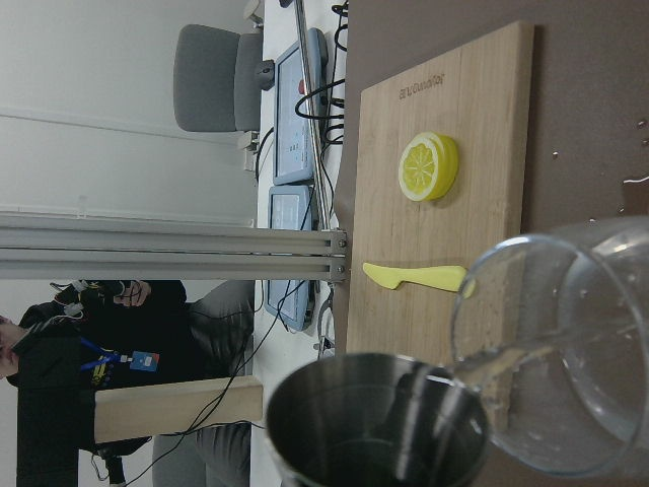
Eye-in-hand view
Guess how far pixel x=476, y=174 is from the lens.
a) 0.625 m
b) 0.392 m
b)
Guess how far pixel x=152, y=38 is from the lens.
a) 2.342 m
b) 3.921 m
a)
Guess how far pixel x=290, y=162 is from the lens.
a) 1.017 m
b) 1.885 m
a)
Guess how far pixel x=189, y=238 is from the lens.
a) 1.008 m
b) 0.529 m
b)
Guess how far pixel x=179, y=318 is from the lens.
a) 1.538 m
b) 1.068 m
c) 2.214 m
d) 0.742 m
a)
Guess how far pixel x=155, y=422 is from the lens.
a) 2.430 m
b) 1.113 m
b)
